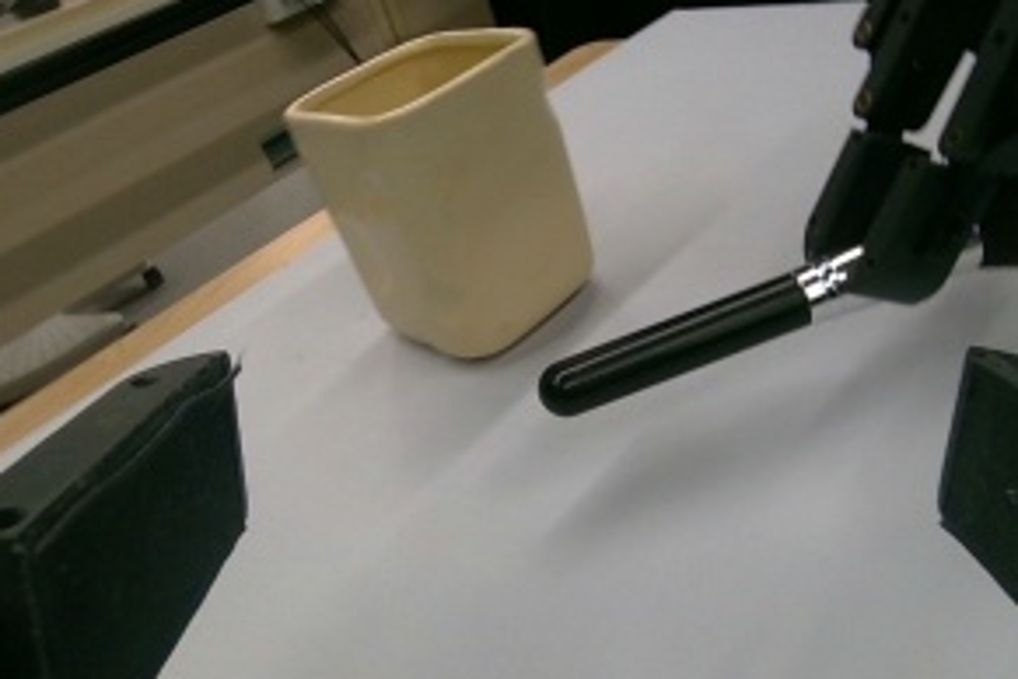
Query: Seen from the camera, which is farther off, the cup or the brush handle?
Result: cup
Query: I'd like to know the width of the cup. Answer in centimetres. Just the number.
Result: 9.4
Query: How much is the distance from the brush handle near (750, 316) to the cup near (428, 134)? Answer in centimetres. Just the number.
Result: 12.0
Query: Looking at this picture, how long is the cup? Answer in centimetres. Just the number.
Result: 13.3
